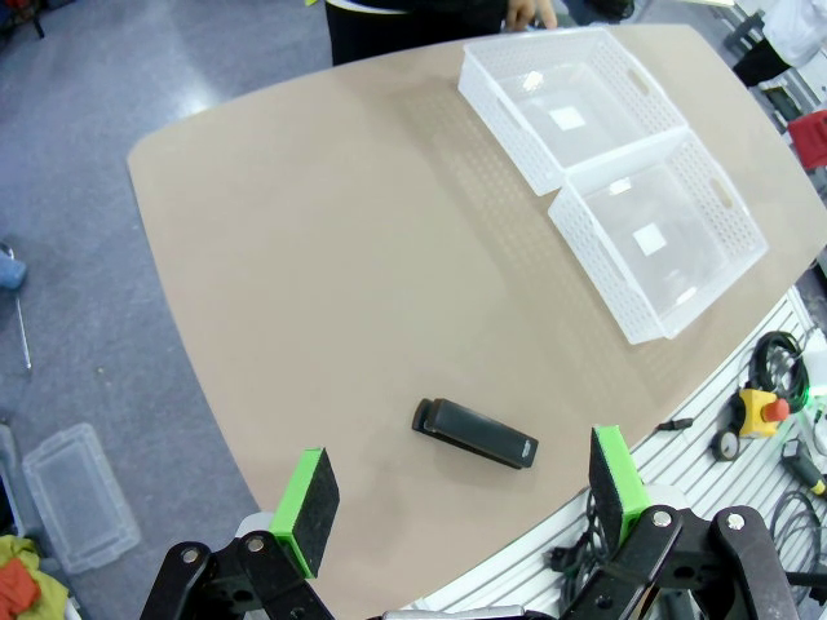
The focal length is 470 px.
Give an estimate of the overall length of the black stapler at (x=474, y=435). (in inches) Number only. 4.8
Set the gripper width for the black stapler at (x=474, y=435): how wide is it? (in inches) Number only. 1.4
Estimate the distance between the camera and the black stapler at (x=474, y=435). (in inches) Number only. 16.2
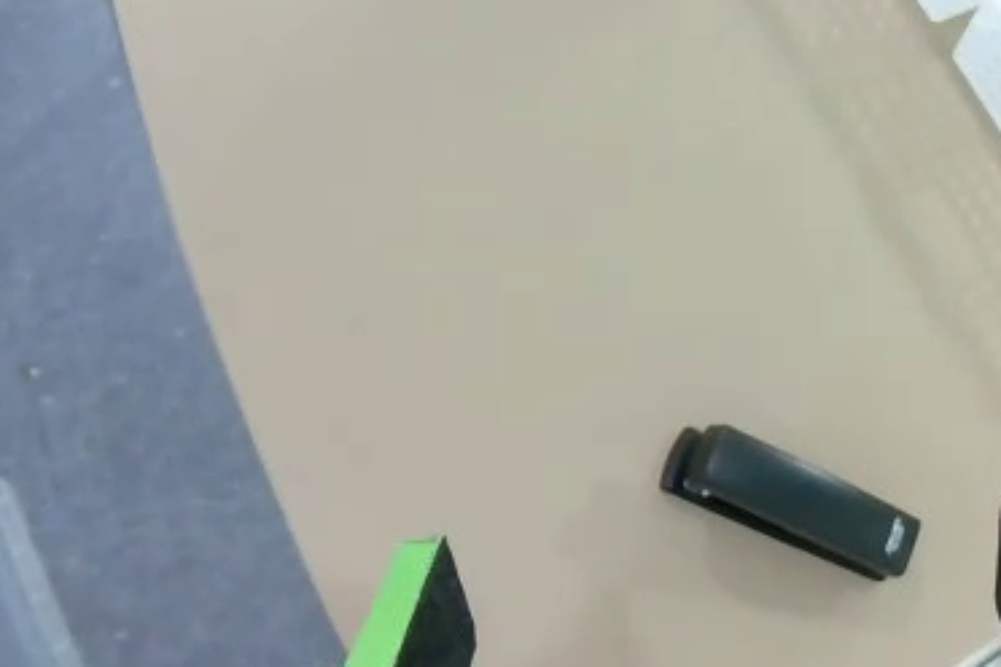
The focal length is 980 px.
Give an estimate of the overall length of the stapler at (x=792, y=504). (in inches) Number only. 4.8
Estimate the distance between the camera and the stapler at (x=792, y=504). (in inches) Number only. 16.3
